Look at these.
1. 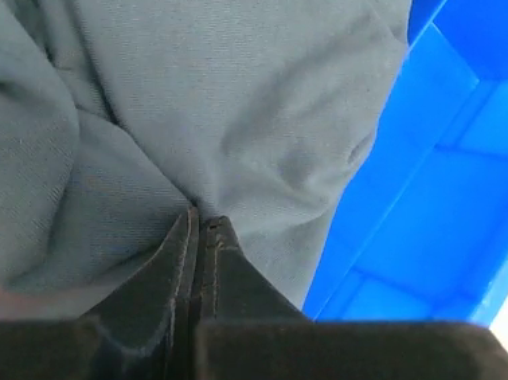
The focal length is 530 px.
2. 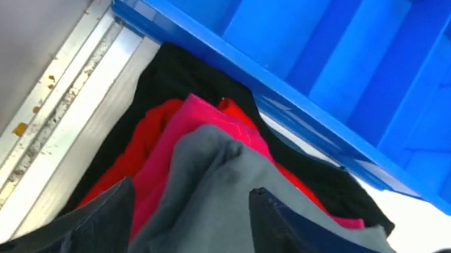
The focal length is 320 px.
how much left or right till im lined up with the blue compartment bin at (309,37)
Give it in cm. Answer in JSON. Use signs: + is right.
{"right_cm": 11.3}
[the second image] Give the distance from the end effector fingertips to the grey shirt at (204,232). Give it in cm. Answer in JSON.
{"answer_cm": 3.0}
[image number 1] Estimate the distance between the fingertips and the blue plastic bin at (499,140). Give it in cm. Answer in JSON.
{"answer_cm": 17.6}
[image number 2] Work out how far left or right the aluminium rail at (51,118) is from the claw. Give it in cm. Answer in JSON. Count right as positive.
{"right_cm": -12.7}
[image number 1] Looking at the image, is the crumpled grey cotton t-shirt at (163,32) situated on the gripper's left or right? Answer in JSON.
{"answer": "left"}
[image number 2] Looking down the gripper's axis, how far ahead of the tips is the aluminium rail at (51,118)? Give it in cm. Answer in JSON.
{"answer_cm": 12.7}
